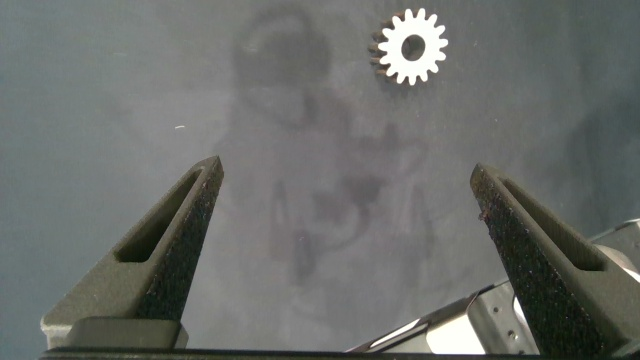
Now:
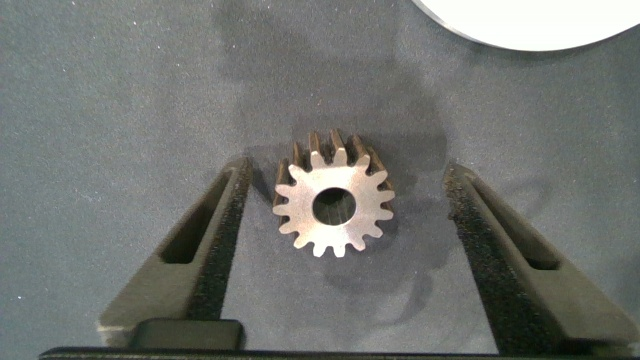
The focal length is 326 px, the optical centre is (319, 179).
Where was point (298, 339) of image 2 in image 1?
[360, 181]
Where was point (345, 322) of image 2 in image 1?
[394, 168]
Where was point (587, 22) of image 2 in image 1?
out of view
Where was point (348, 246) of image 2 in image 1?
[403, 103]
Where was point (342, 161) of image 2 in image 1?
[421, 17]
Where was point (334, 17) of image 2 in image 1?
out of view
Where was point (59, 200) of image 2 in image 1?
[227, 49]
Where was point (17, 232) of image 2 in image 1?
[193, 72]
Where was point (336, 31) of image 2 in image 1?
out of view
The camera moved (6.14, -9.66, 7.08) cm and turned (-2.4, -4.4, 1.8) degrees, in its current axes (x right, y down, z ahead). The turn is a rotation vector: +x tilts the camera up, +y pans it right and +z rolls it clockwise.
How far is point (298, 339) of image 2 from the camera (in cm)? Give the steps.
Same point in image 1: (360, 181)
Lens distortion: small
Without the rotation = (360, 181) rotated by (2.4, 4.4, -1.8) degrees = (386, 166)
Shift in y = 166 - 339 = -173 px
Pixels from centre = 166 - 179 = -13 px
Depth = (focal length · move down - pixels from centre · move ahead) / shift = (326 · (-9.66) - (-13) · 7.08) / (-173) = (-3149.16 - (-92.04)) / (-173) = -3057.12 / (-173) = 17.7 cm
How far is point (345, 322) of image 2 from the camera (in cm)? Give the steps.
Same point in image 1: (394, 168)
Lens distortion: small
Without the rotation = (394, 168) rotated by (2.4, 4.4, -1.8) degrees = (420, 151)
Shift in y = 151 - 322 = -171 px
Pixels from centre = 151 - 179 = -28 px
Depth = (focal length · move down - pixels from centre · move ahead) / shift = (326 · (-9.66) - (-28) · 7.08) / (-171) = (-3149.16 - (-198.24)) / (-171) = -2950.92 / (-171) = 17.3 cm
